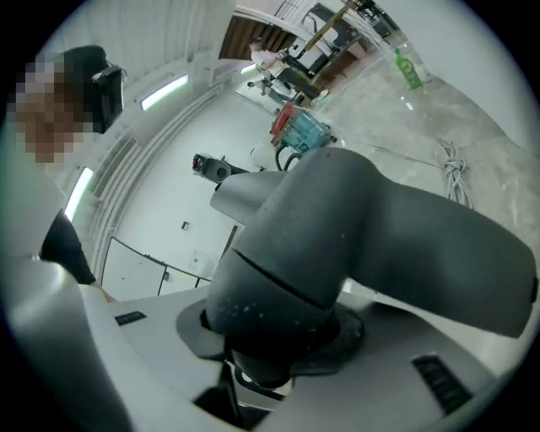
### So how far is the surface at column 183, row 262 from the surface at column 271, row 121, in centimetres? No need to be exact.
approx. 522 centimetres

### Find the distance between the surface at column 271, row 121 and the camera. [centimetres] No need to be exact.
approx. 410 centimetres

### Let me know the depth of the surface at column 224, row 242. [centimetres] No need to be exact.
approx. 275 centimetres

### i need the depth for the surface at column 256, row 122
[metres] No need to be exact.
approx. 3.74 metres

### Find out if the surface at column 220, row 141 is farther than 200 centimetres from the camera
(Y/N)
Y

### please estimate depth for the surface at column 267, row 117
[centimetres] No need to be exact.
approx. 404 centimetres

